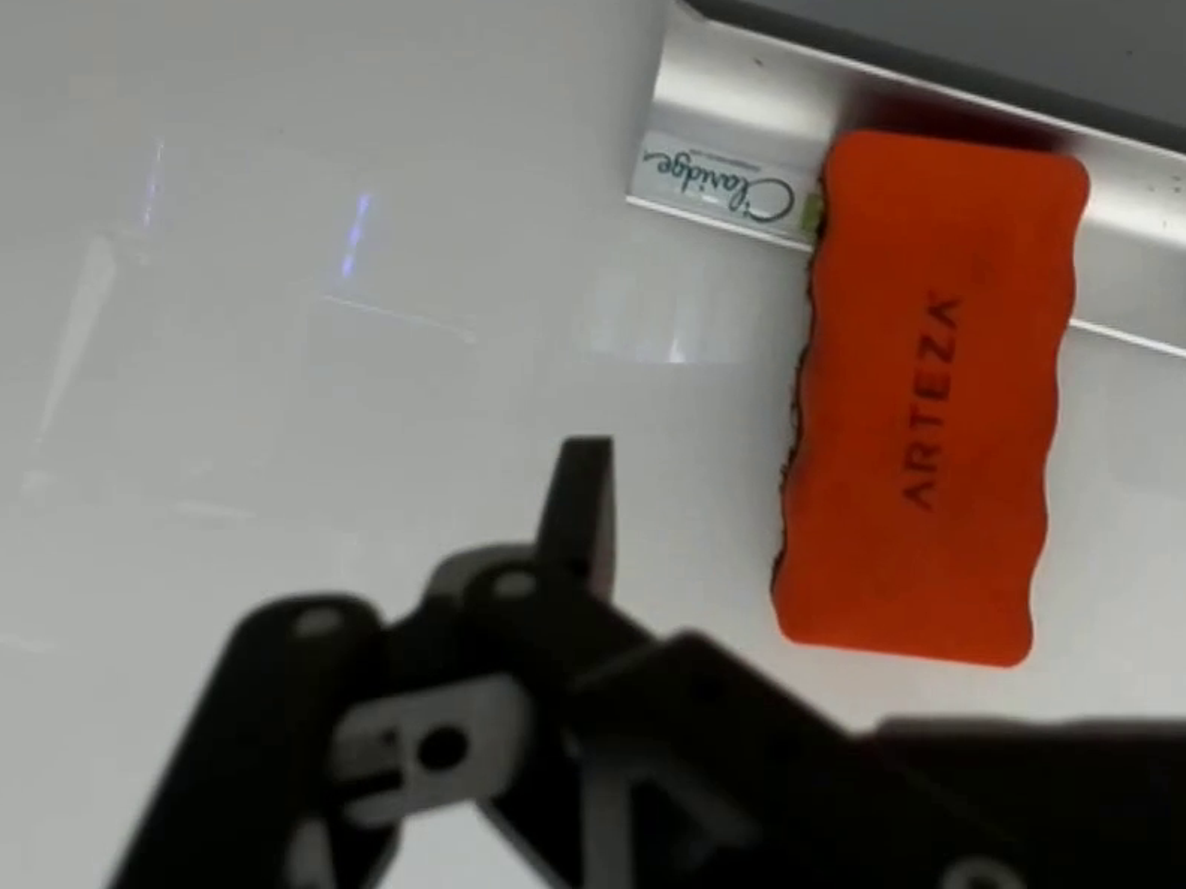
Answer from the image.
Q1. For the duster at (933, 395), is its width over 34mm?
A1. Yes.

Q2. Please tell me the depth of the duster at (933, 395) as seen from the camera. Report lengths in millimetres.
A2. The camera is 235mm from the duster at (933, 395).

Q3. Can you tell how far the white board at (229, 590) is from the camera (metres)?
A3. The white board at (229, 590) sits about 0.29m away.

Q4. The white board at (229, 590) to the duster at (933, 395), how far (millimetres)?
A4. Roughly 192mm.

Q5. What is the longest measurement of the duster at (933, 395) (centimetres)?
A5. It's about 11cm long.

